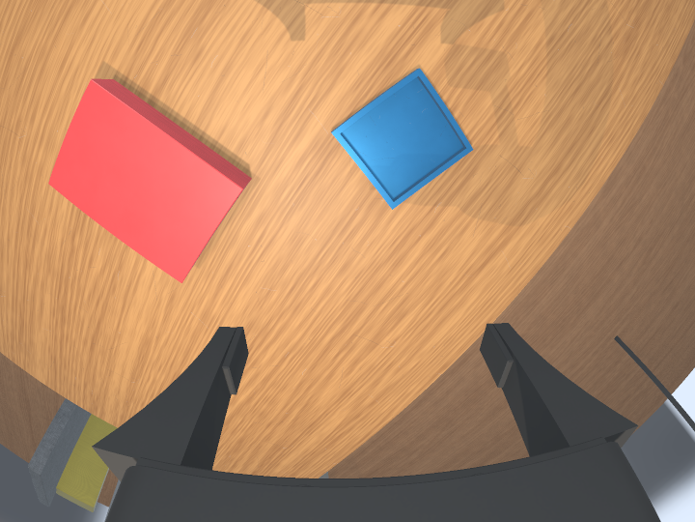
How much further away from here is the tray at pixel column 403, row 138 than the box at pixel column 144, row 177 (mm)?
approx. 55 millimetres
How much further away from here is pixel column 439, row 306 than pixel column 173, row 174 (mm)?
approx. 163 millimetres
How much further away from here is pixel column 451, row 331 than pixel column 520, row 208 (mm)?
approx. 81 millimetres
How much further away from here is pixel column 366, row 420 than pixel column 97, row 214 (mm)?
approx. 257 millimetres
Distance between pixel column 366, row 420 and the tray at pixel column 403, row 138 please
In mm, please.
approx. 479 millimetres
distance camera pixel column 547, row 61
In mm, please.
approx. 338 millimetres
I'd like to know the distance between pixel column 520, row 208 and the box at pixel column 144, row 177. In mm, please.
approx. 465 millimetres
